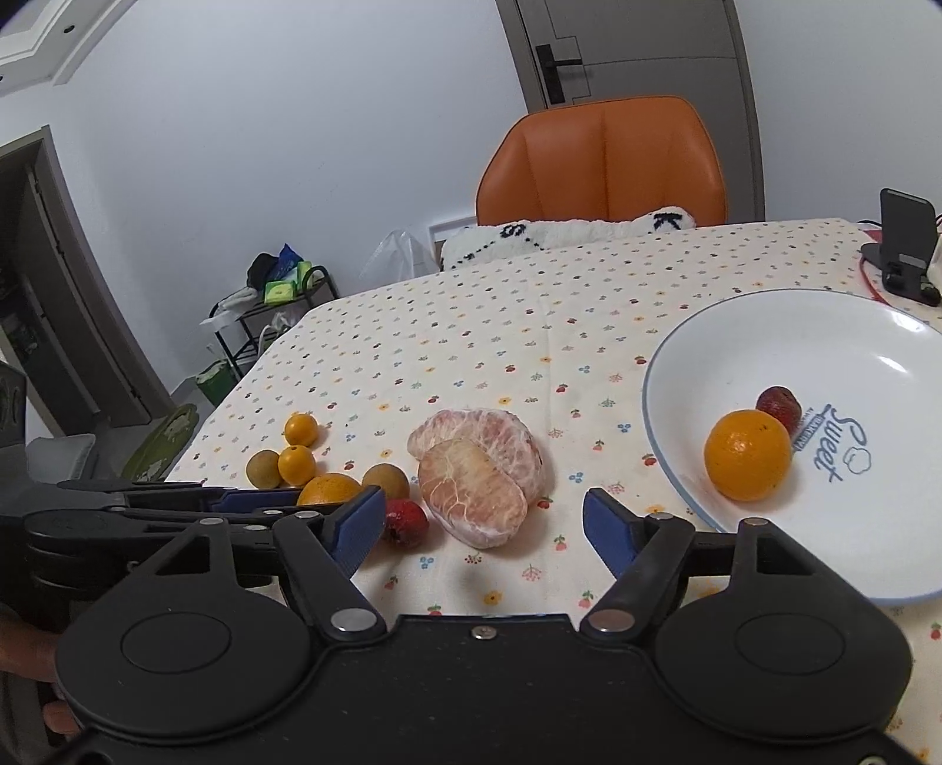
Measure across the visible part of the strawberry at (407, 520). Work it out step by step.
Real size ≈ 2.2 cm
Endpoints: (407, 499), (407, 545)
Size in pixels = 545 - 499 = 46 px
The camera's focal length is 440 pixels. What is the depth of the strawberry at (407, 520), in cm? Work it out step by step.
Depth = focal length * real size / size in pixels = 440 * 2.2 / 46 = 21.0 cm
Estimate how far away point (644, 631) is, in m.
0.054
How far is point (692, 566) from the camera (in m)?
0.082
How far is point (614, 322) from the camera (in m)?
0.325
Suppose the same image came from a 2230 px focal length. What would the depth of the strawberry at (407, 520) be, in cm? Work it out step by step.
Depth = focal length * real size / size in pixels = 2230 * 2.2 / 46 = 106.7 cm
